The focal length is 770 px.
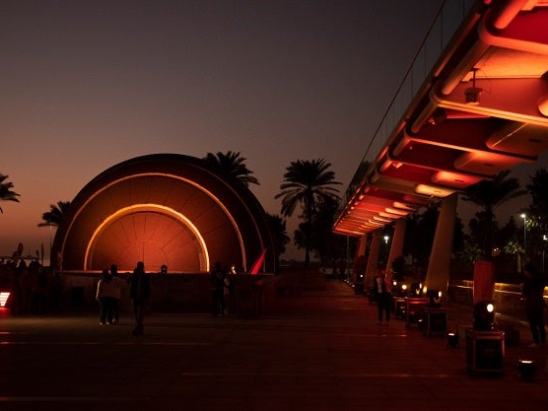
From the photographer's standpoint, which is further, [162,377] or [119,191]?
[119,191]

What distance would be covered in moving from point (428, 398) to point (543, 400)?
1.49 m

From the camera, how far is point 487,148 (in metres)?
16.3

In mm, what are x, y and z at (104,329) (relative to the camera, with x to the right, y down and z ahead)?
(-4550, 3343, 20575)

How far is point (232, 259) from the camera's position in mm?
42740

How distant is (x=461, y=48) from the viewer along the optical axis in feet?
38.6

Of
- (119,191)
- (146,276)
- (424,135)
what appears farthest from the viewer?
(119,191)

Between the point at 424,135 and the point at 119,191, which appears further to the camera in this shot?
the point at 119,191

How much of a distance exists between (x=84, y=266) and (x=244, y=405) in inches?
1329

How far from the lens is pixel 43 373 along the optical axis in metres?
12.6

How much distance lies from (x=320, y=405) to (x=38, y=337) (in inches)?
412

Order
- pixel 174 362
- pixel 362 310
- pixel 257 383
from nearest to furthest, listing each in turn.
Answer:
pixel 257 383
pixel 174 362
pixel 362 310

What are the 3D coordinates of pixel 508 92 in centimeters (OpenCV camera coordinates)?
(389, -189, 1286)

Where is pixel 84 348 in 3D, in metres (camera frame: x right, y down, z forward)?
(-3.98, 3.00, 16.01)

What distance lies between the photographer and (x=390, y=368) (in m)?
13.4

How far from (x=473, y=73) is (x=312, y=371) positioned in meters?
5.56

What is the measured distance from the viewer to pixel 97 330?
66.4ft

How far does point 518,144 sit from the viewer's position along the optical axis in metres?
16.0

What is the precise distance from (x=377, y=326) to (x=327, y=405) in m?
12.5

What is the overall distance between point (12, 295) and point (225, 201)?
56.4 feet

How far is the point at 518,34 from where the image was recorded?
9759mm

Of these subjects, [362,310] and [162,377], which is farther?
[362,310]

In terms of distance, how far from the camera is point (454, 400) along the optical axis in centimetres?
1024
